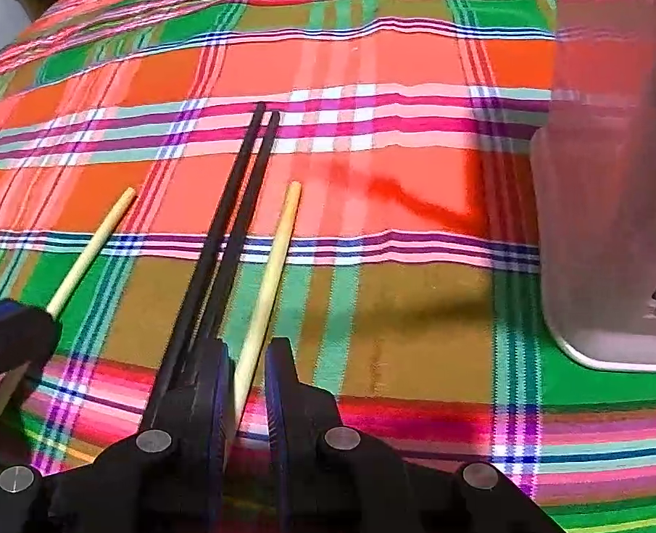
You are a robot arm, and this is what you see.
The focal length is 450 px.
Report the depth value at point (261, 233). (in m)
Depth: 0.154m.

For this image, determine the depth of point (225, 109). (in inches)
I'd say 7.7in.

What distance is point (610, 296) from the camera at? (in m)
About 0.095m.

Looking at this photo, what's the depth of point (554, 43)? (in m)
Maybe 0.189m.

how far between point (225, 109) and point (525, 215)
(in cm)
roughly 13.9cm

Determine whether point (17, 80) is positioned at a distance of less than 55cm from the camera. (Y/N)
Y.

